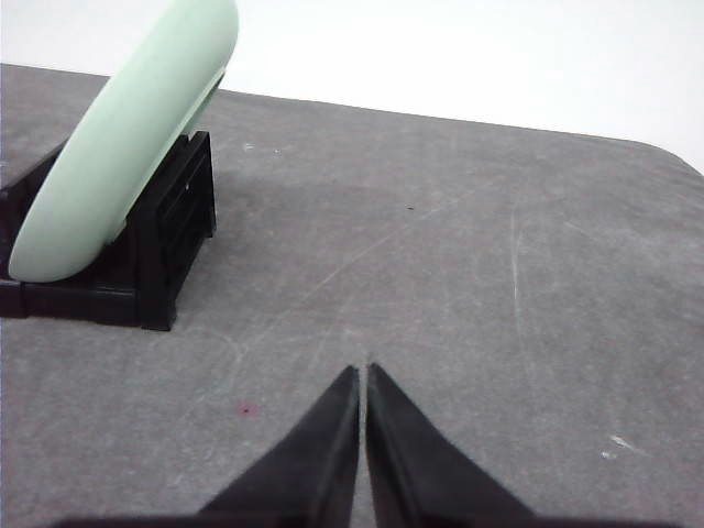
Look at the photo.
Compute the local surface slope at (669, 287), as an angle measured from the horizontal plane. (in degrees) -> 0
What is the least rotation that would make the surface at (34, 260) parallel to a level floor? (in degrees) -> 60
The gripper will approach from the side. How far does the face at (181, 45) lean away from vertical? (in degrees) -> 12
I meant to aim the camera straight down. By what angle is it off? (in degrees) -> 56
